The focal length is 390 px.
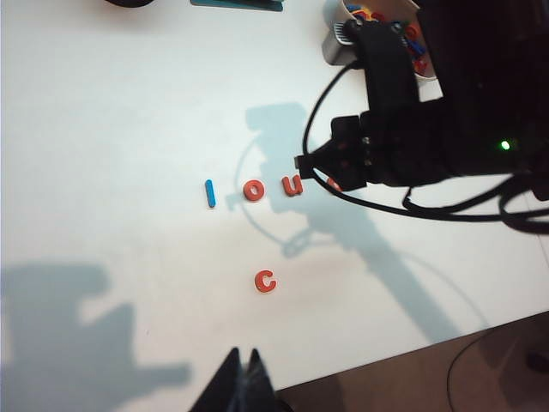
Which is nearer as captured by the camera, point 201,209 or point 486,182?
point 201,209

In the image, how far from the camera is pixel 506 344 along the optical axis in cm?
148.3

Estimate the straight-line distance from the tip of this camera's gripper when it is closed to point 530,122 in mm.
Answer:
189

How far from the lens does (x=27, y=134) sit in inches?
15.55

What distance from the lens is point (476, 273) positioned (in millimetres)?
537

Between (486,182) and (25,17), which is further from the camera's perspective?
(486,182)

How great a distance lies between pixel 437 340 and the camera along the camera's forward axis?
48.6 centimetres

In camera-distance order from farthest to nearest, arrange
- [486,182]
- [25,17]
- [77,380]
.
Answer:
[486,182] → [25,17] → [77,380]

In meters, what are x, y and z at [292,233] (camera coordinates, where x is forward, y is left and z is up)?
(0.462, -0.012, -0.031)

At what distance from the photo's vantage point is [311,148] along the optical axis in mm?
505

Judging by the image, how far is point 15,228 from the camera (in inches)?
14.48

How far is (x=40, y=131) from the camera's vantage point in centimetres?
40.0

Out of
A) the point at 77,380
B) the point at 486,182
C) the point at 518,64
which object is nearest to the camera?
the point at 518,64

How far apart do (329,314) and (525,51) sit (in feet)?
1.096

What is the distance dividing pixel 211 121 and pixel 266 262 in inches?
7.11

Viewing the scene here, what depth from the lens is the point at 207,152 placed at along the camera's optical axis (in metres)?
0.455

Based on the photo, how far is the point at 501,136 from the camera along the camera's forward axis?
21.0cm

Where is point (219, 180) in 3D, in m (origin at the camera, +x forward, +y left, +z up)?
(0.450, 0.073, 0.031)

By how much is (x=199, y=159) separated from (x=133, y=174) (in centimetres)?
7.4

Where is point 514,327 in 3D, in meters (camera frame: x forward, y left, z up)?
(1.519, -0.902, -0.467)

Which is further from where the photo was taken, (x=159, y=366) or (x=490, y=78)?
(x=159, y=366)

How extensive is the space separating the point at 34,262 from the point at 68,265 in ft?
0.093

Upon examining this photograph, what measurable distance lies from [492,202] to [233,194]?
39.4 centimetres

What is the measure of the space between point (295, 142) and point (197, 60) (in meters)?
0.157

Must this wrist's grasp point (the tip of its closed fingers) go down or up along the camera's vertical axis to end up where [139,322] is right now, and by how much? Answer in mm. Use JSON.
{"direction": "down", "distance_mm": 74}

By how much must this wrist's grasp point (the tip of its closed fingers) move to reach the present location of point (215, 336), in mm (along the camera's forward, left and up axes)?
(305, 59, -95)

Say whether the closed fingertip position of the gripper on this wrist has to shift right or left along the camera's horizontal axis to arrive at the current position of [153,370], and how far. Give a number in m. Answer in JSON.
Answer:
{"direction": "left", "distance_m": 0.113}
